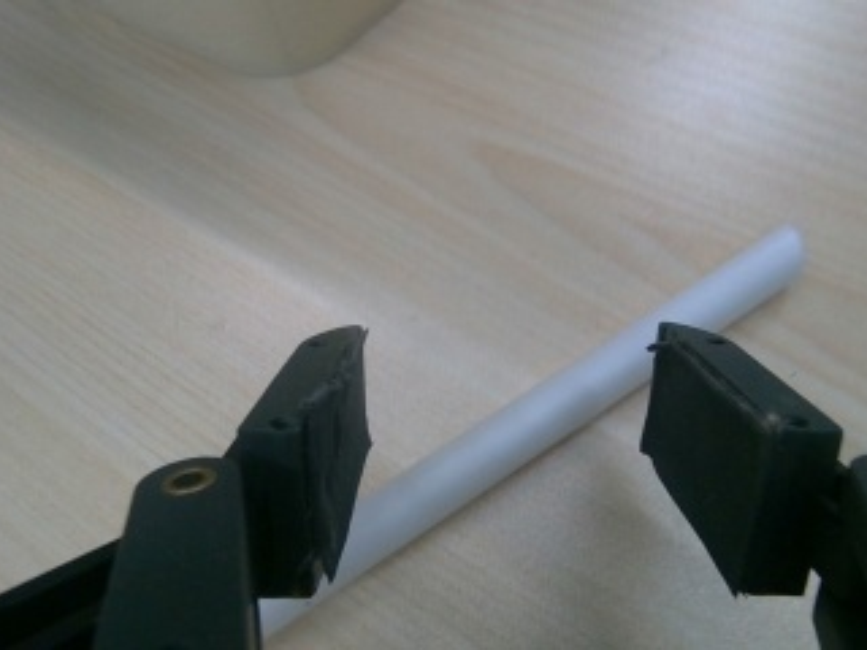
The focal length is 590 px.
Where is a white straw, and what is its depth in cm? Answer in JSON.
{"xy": [562, 404], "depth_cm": 12.8}
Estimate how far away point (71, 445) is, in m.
0.130
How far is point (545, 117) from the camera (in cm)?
17.3
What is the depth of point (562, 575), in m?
0.115
